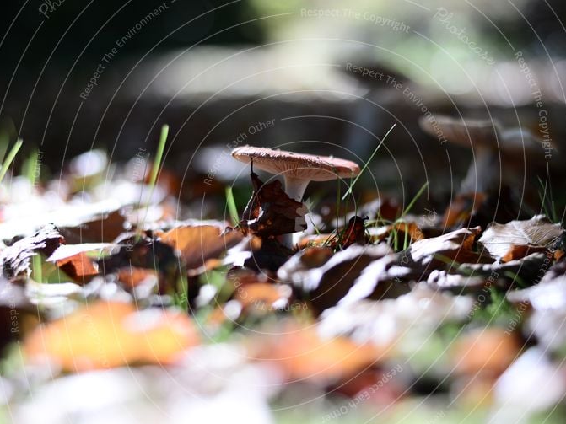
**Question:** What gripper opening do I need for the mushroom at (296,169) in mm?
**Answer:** About 73 millimetres

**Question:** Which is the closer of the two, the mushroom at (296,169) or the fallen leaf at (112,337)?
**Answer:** The fallen leaf

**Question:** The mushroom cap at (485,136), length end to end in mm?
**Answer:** About 100 millimetres

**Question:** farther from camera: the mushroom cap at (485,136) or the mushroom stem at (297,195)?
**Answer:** The mushroom cap

